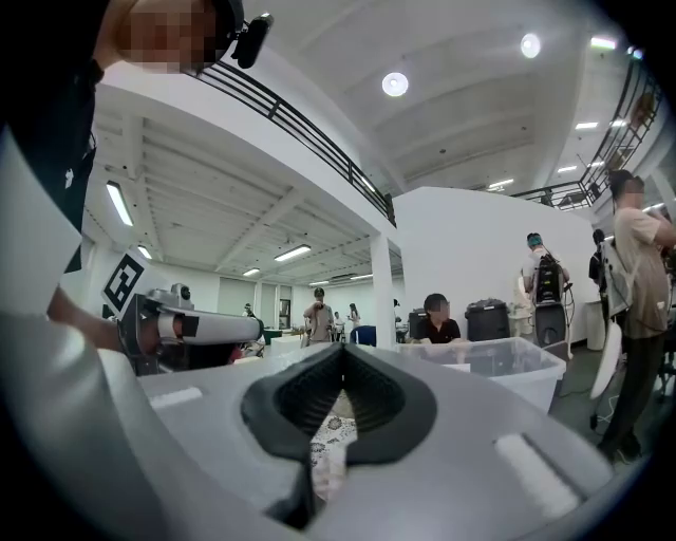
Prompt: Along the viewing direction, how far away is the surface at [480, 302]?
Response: around 1.82m

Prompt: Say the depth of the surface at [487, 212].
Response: around 2.30m

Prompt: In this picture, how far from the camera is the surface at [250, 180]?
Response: around 1.63m

